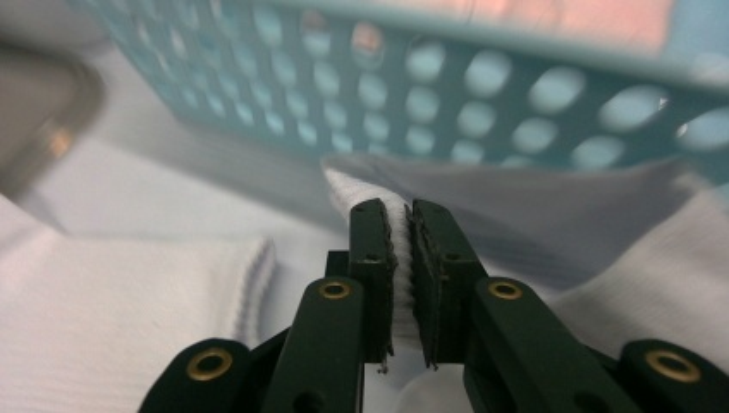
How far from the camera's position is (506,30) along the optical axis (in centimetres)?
7.3

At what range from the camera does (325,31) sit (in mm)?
93

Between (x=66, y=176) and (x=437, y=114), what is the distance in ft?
0.566

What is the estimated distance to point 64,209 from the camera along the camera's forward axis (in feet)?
0.532

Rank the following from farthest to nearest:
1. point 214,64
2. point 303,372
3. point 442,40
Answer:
point 214,64, point 442,40, point 303,372

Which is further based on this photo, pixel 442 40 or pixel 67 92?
pixel 67 92

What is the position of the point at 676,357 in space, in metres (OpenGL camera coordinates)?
(0.045, -0.022, -0.053)

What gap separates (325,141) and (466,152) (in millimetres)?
52

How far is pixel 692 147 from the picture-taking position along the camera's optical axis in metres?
0.077

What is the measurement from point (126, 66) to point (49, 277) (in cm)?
12.5

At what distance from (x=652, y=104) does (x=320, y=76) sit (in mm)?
81

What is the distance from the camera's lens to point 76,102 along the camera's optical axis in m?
0.192

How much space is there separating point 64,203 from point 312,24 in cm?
14.5

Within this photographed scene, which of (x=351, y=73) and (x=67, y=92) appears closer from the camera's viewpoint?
(x=351, y=73)

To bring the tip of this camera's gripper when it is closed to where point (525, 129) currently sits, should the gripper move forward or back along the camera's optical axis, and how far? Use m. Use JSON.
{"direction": "back", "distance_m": 0.019}

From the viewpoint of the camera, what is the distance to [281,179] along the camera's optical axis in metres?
0.160

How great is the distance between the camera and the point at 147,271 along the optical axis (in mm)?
143

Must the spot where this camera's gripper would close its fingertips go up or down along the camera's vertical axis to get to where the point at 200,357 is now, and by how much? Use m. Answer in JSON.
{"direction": "down", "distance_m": 0.017}

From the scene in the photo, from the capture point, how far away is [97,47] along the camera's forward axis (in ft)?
0.707

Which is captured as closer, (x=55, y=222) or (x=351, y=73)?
(x=351, y=73)

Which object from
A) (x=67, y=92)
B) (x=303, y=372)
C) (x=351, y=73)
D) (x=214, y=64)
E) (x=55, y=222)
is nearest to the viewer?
(x=303, y=372)

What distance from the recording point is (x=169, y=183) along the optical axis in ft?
0.538

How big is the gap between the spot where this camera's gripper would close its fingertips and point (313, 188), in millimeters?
54

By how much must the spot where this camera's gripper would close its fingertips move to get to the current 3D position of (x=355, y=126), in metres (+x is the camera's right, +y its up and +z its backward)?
(-0.012, 0.033, -0.012)

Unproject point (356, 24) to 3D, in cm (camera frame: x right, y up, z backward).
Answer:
(-0.2, 4.2, -8.7)

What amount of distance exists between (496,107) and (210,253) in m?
0.113

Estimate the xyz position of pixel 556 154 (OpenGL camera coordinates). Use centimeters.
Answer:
(4.9, 1.3, -9.5)
